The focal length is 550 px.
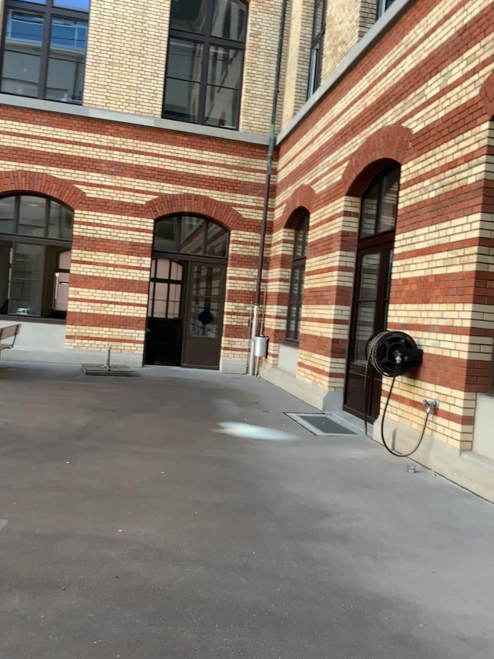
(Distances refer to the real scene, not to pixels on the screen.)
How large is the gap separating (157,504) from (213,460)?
115 cm

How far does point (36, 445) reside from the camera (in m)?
4.94

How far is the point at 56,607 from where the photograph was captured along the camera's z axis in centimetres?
245

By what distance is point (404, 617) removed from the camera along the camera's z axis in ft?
8.27

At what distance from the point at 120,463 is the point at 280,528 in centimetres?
172

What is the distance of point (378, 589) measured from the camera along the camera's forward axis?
2.77m

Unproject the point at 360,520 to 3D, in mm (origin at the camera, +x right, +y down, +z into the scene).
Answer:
(751, 1288, 3676)

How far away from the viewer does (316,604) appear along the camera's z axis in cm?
258

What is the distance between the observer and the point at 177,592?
2.63 m

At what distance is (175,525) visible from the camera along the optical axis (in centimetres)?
343

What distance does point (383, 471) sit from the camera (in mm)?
4758

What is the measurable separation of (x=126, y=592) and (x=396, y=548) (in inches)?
63.2

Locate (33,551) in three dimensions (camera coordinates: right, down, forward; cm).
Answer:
(-115, 120, 295)

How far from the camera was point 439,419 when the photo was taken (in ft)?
16.3

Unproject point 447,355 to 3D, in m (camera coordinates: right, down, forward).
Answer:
(1.81, 0.25, 4.99)
